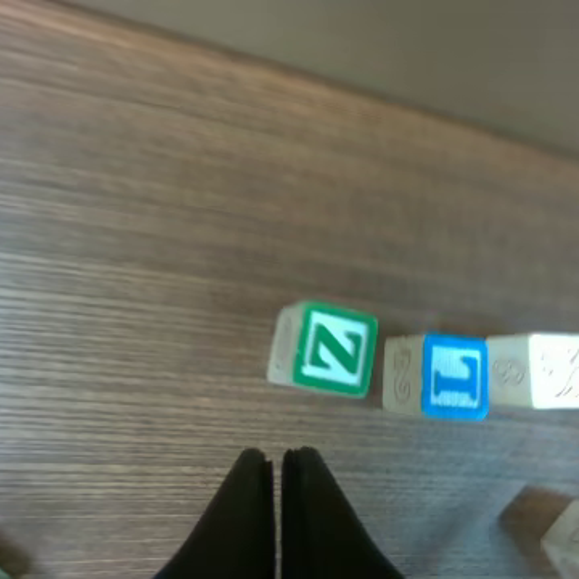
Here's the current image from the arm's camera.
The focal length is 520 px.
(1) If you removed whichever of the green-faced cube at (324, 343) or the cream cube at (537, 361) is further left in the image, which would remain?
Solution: the cream cube
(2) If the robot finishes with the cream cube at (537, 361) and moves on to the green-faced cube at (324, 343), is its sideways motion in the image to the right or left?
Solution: left
